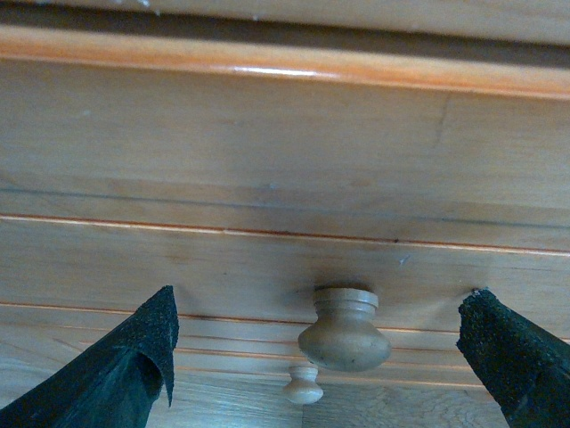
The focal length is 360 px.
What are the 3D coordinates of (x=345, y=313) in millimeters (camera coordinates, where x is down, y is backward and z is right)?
(25, -94, 16)

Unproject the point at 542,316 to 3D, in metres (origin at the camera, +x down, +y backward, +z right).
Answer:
(0.031, -0.112, 0.082)

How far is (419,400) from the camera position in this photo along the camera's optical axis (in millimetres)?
389

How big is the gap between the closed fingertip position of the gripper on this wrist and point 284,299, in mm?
13

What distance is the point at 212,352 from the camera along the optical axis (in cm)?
18.8

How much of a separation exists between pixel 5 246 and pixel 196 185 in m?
0.059

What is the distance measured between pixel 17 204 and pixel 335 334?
0.078m

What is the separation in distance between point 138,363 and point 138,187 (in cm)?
3.9

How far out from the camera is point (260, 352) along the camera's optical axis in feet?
0.595

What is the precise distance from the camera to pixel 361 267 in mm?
88

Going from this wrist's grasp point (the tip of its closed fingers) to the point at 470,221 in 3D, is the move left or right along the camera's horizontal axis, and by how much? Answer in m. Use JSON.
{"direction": "right", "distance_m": 0.028}

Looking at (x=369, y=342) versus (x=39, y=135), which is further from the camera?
(x=369, y=342)

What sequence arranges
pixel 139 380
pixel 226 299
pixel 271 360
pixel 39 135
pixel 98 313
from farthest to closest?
pixel 271 360, pixel 98 313, pixel 226 299, pixel 139 380, pixel 39 135

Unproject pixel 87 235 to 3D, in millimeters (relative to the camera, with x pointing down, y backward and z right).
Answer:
(4, -81, -46)

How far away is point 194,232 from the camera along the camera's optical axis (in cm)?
7.7

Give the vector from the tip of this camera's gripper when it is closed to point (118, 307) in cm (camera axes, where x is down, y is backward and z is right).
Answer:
(0.9, -2.6, -6.8)

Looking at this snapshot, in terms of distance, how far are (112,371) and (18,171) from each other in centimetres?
4.1

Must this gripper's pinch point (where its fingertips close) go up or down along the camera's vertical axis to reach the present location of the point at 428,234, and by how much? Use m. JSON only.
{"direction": "up", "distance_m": 0.019}

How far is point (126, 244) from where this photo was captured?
8.4 centimetres

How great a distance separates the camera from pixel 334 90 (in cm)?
4.8

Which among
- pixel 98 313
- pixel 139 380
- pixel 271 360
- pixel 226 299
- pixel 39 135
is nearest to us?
pixel 39 135

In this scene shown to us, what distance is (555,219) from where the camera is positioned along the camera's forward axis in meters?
0.067

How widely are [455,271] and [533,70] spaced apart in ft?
0.177

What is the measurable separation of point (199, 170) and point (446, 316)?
9.6 cm

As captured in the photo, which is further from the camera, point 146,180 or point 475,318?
point 475,318

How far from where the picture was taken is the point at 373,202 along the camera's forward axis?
2.55 inches

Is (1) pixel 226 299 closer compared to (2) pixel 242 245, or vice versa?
(2) pixel 242 245
